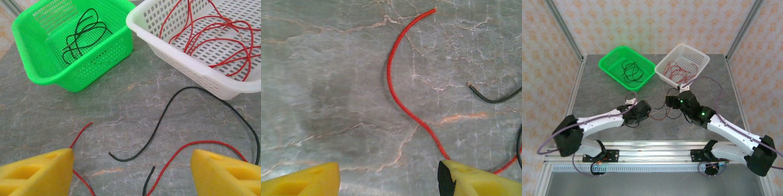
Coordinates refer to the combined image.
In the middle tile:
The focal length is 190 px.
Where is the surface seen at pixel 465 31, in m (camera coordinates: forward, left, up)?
(0.182, -0.071, 0.064)

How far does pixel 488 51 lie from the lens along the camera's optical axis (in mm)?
191

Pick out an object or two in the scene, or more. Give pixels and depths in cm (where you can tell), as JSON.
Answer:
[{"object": "tabletop", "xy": [307, 58], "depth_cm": 13.9}, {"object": "loose red wire", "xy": [389, 77]}]

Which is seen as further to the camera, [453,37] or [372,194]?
[453,37]

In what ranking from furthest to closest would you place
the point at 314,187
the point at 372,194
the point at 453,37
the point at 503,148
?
the point at 503,148 → the point at 453,37 → the point at 372,194 → the point at 314,187

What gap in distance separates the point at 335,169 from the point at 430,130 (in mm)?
102

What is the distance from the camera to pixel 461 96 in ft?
0.595

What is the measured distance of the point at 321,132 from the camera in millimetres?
142

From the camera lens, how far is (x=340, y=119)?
14.7cm

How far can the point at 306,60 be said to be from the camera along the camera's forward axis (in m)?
0.138

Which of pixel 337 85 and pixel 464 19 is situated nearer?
pixel 337 85

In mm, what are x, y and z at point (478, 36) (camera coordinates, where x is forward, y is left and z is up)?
(187, -86, 60)

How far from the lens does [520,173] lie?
8.16 inches

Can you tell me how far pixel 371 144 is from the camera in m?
0.154

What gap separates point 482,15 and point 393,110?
0.131 metres

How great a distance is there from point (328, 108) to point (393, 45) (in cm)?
7.4

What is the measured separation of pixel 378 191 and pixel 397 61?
0.366 ft

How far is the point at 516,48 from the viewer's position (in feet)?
0.663
